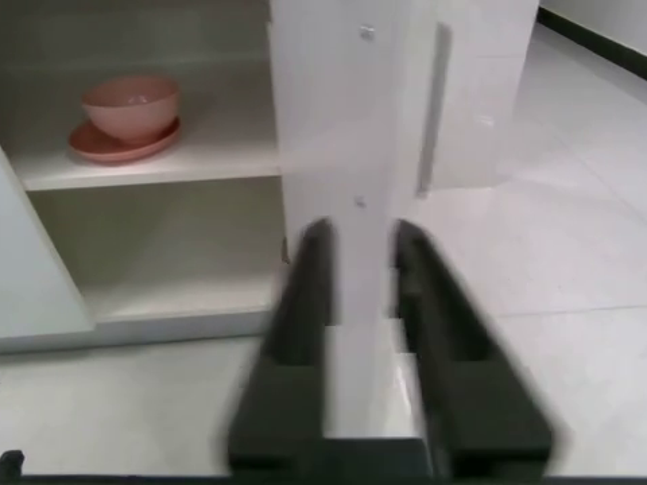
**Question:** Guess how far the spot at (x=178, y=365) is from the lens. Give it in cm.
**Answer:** 82.0

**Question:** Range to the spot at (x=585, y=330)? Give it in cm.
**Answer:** 83.8

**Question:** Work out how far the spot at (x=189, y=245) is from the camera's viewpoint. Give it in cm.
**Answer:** 87.2

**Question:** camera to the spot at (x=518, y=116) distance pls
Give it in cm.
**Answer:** 146.4

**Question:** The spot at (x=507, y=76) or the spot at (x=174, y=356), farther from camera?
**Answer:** spot at (x=507, y=76)

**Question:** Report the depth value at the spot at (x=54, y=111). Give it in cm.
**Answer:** 76.1

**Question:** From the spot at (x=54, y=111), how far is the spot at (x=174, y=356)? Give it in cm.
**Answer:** 48.6

